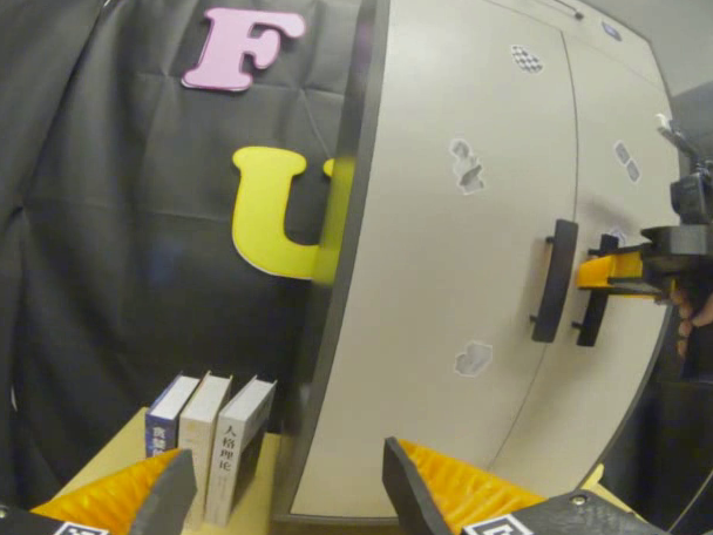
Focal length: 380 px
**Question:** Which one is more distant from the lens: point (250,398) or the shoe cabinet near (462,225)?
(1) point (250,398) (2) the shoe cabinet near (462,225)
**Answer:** 1

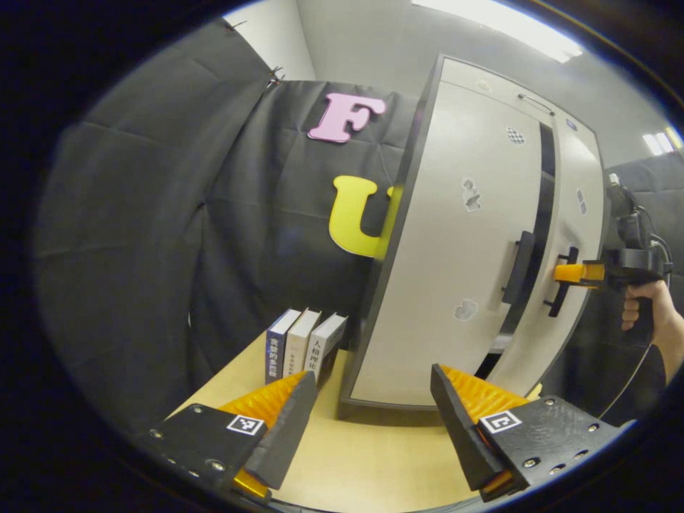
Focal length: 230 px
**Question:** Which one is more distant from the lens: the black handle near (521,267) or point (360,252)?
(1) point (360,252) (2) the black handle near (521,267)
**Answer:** 1

